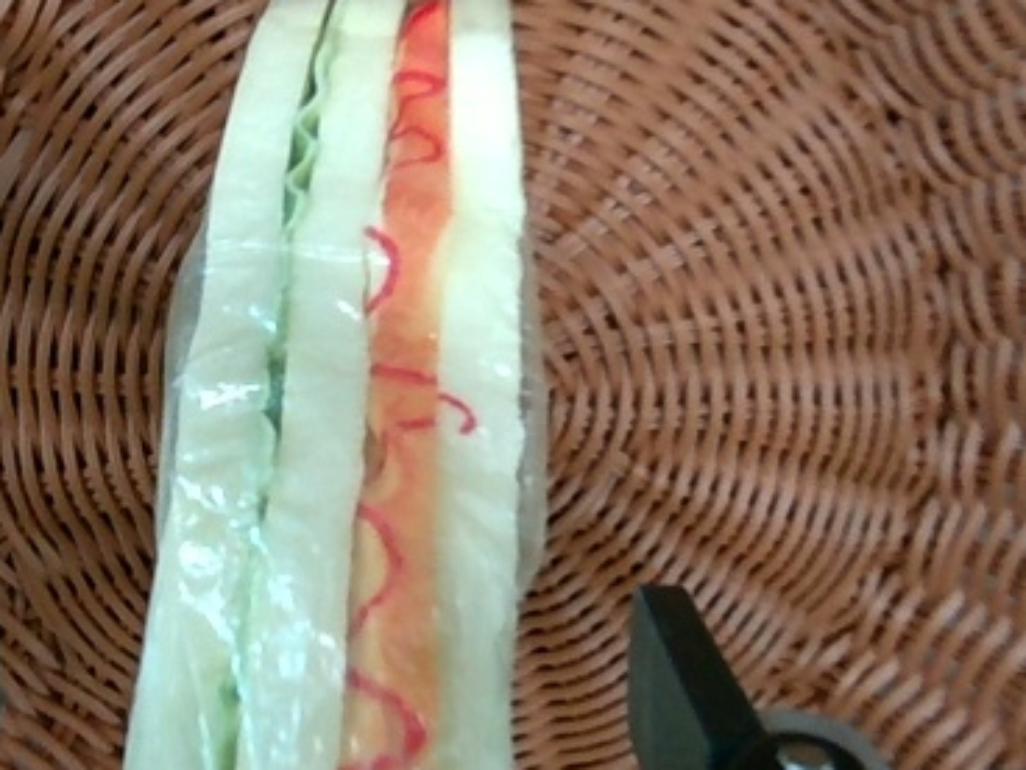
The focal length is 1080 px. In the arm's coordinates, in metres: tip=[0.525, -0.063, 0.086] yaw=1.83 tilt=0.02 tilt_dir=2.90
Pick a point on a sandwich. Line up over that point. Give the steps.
Sandwich: pixel (352, 464)
Where the gripper would land: (320, 600)
Error right in the picture ≈ 0.005 m
Error up in the picture ≈ 0.024 m
Picture right, in the arm's axes = (cos(yaw), sin(yaw)) = (cos(1.83), sin(1.83)) = (-0.256, 0.967)
Picture up, in the arm's axes = (-sin(yaw), cos(yaw)) = (-0.967, -0.256)
Move = error right × picture right + error up × picture up = 0.005 × (-0.256, 0.967) + 0.024 × (-0.967, -0.256) = (-0.024, -0.001) m
Target = tip + move = (0.525, -0.063) + (-0.024, -0.001) = (0.501, -0.064) m
Length of the move = √((-0.024)² + (-0.001)²) = 0.024 m
Lined up already (within 0.02 m)? 0.024 ≥ 0.02, so no
